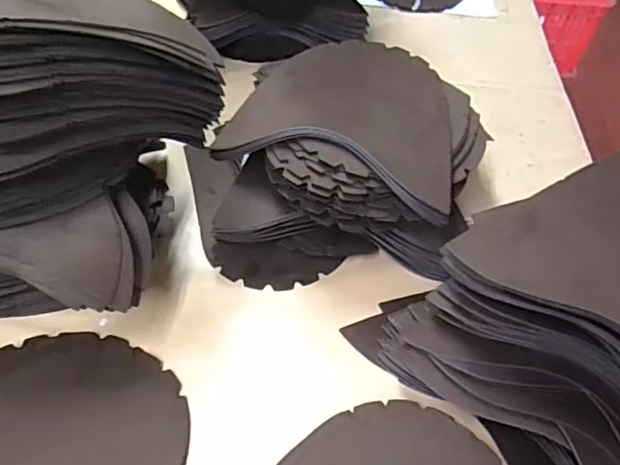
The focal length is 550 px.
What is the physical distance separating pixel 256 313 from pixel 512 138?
0.433 metres

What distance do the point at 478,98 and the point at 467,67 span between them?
77 millimetres

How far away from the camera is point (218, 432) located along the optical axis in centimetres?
46.1

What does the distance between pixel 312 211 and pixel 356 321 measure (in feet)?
0.381

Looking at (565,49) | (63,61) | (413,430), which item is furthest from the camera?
(565,49)

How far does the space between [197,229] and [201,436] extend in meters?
0.226

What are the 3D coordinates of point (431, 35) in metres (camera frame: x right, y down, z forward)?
(0.194, -0.318, 0.902)

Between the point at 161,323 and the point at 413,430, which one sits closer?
the point at 413,430

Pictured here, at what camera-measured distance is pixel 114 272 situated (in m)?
0.435

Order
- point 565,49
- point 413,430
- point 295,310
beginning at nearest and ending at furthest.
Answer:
1. point 413,430
2. point 295,310
3. point 565,49

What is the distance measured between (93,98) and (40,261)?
0.437 feet

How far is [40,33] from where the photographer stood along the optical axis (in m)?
0.356

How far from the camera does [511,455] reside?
1.528ft

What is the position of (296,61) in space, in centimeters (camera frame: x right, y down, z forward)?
(-1.5, -18.5, 59.6)

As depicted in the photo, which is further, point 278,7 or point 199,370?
point 278,7

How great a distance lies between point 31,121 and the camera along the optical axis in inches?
14.78

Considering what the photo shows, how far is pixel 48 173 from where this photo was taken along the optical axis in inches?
16.70

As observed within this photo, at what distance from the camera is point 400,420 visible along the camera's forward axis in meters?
0.436

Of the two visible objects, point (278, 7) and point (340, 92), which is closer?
point (340, 92)

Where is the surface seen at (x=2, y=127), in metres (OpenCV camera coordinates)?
(-0.211, -0.072, 0.366)

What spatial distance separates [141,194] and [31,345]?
0.552 feet

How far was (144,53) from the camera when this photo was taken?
0.403 meters

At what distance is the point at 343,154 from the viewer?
502 millimetres
